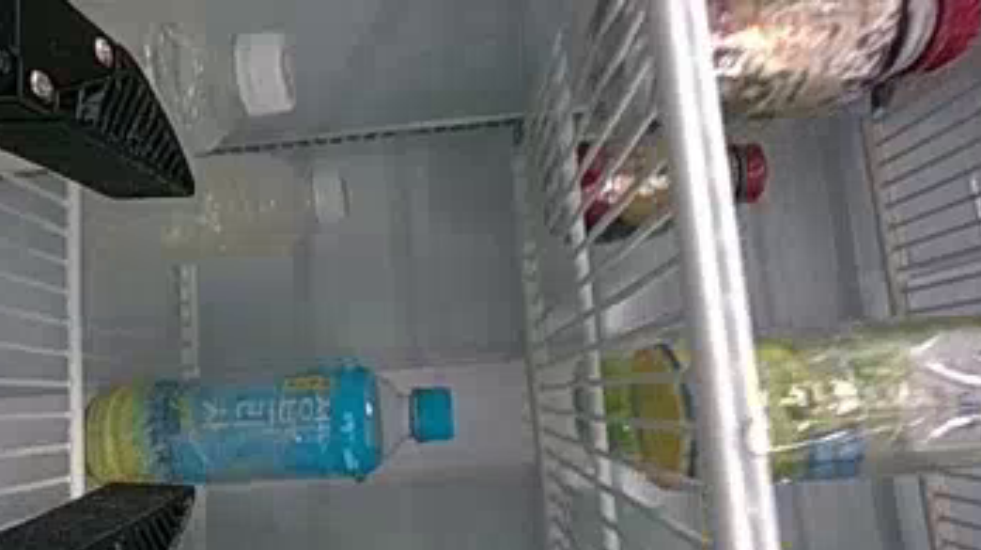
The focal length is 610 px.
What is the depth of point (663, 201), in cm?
36.6
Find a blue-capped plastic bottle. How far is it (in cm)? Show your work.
Position in the image: (317, 424)
Edges: (90, 432), (453, 419)
Size in pixels = sqrt((453 - 90)**2 + (432 - 419)**2) = 363 px
Physical size ~ 20.1 cm
Distance = focal length * physical size / size in pixels = 610 * 20.1 / 363 = 33.8 cm
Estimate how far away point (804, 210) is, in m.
0.503
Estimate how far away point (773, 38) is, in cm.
21.4
